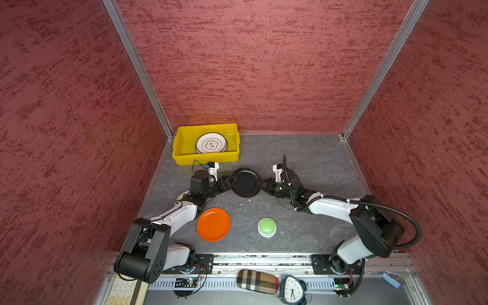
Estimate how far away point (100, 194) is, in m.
0.689
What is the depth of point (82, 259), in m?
0.620
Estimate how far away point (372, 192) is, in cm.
102.6
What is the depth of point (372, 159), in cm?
101.3
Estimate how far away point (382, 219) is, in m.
0.488
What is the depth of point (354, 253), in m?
0.583
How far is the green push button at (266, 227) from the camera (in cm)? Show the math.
Edges: (256, 227), (276, 227)
Physical size ≈ 9.1 cm
Size in pixels = 276 - 256 = 20 px
Focal length ≈ 180 px
Distance = focal length · physical size / size in pixels = 180 · 9.1 / 20 = 81.9 cm
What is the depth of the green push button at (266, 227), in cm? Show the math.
Edges: (266, 217), (266, 237)
Physical size ≈ 8.7 cm
Size in pixels = 237 - 217 = 20 px
Distance = focal length · physical size / size in pixels = 180 · 8.7 / 20 = 78.3 cm
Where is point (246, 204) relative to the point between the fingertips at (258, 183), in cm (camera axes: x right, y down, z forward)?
-5.6, 11.6, 5.7
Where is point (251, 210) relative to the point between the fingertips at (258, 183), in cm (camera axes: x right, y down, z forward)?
-3.4, 13.9, 3.3
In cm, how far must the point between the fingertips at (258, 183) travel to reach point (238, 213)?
18.4
